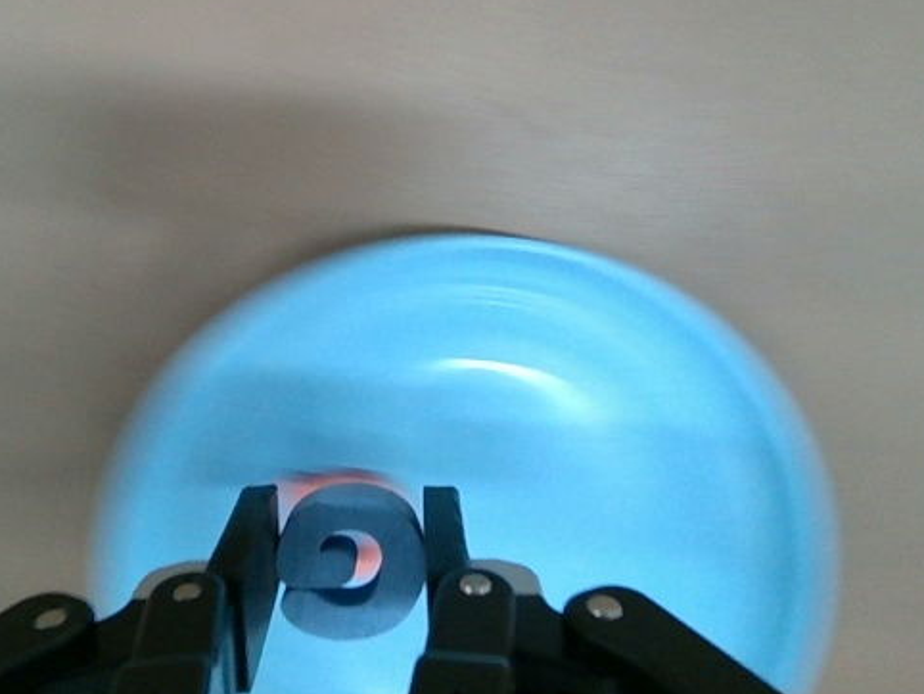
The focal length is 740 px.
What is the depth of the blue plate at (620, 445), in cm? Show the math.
Real size: about 21.1 cm
Opposite edges: (141, 404), (830, 490)
Apparent size = sqrt((830 - 141)^2 + (490 - 404)^2) = 694 px
Depth = focal length * real size / apparent size = 740 * 21.1 / 694 = 22.5 cm
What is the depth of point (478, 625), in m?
0.105
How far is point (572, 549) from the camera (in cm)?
22.0
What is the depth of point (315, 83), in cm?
20.8
